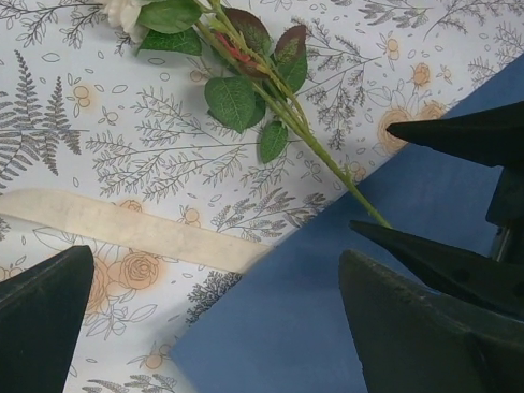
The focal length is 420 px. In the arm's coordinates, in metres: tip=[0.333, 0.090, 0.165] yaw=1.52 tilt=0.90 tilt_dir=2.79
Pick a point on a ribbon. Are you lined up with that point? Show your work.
Ribbon: pixel (98, 226)
Going straight down, the gripper lands at: (141, 226)
Offset right in the image ≈ -0.029 m
Offset up in the image ≈ 0.001 m
Image right, in the arm's axes = (cos(yaw), sin(yaw)) = (cos(1.52), sin(1.52)) = (0.051, 0.999)
Image up, in the arm's axes = (-sin(yaw), cos(yaw)) = (-0.999, 0.051)
Move = offset right × image right + offset up × image up = -0.029 × (0.051, 0.999) + 0.001 × (-0.999, 0.051) = (-0.002, -0.029) m
New position = tip + move = (0.333, 0.090) + (-0.002, -0.029) = (0.331, 0.061) m
Distance to move = √((-0.002)² + (-0.029)²) = 0.029 m
Lined up (within 0.02 m)? 0.029 ≥ 0.02, so no
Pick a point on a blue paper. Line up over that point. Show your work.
Blue paper: pixel (313, 353)
Going straight down, the gripper lands at: (141, 226)
Offset right in the image ≈ 0.134 m
Offset up in the image ≈ -0.104 m
Image right, in the arm's axes = (cos(yaw), sin(yaw)) = (cos(1.52), sin(1.52)) = (0.051, 0.999)
Image up, in the arm's axes = (-sin(yaw), cos(yaw)) = (-0.999, 0.051)
Move = offset right × image right + offset up × image up = 0.134 × (0.051, 0.999) + (-0.104) × (-0.999, 0.051) = (0.111, 0.129) m
New position = tip + move = (0.333, 0.090) + (0.111, 0.129) = (0.444, 0.219) m
Distance to move = √(0.111² + 0.129²) = 0.170 m
Lined up before moving (within 0.02 m)? 0.170 ≥ 0.02, so no
